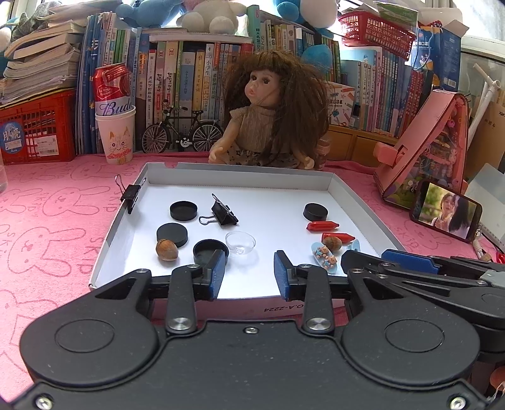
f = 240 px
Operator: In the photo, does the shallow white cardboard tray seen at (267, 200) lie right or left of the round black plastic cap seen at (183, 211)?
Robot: right
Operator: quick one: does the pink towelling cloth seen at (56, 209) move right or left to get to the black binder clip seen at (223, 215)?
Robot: right
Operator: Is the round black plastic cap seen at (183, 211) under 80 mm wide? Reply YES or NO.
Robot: YES
